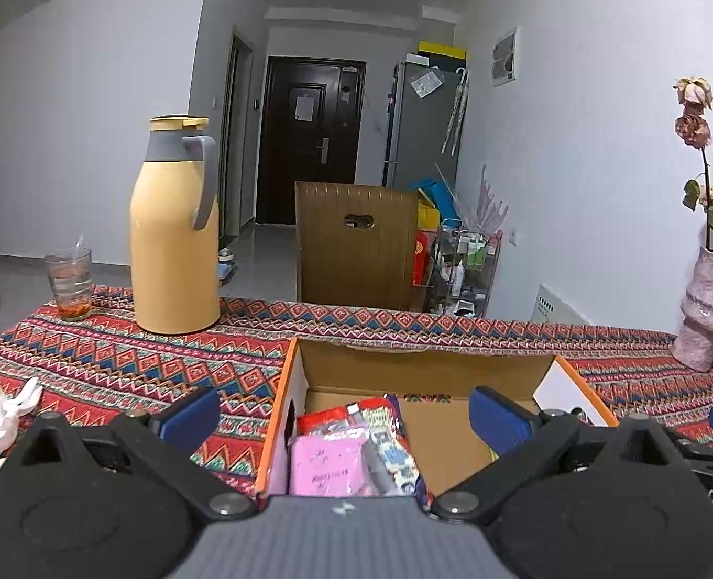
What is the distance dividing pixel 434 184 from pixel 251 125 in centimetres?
251.5

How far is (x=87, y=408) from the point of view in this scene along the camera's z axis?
0.342 m

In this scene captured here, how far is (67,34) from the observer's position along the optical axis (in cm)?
192.7

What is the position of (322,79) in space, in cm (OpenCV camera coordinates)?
(-39.3, -255.7, 426.3)

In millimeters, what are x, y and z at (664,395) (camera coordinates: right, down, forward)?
(507, 172, 478)

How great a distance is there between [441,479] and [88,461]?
1.098 ft

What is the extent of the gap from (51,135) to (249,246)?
219.5 centimetres

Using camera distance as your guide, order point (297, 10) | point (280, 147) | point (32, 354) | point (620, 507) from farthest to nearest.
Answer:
1. point (280, 147)
2. point (297, 10)
3. point (32, 354)
4. point (620, 507)

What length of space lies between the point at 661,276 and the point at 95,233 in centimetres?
338.3

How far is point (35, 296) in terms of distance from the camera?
6.809ft

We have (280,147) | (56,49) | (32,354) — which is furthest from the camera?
(280,147)

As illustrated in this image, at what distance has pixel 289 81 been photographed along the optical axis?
425.3 cm

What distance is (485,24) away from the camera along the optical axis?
225.0 centimetres

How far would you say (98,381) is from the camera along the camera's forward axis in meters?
0.389

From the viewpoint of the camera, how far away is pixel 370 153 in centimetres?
460.5

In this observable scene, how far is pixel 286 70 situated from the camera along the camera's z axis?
4.189 m

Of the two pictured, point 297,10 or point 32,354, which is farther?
point 297,10

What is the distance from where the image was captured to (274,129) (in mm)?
4462

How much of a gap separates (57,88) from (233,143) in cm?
189.2

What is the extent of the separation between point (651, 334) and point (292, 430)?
823 millimetres

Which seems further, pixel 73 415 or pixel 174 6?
pixel 174 6

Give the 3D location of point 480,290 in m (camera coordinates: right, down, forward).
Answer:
(0.714, 0.004, 2.187)

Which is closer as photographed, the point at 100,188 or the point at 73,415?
the point at 73,415
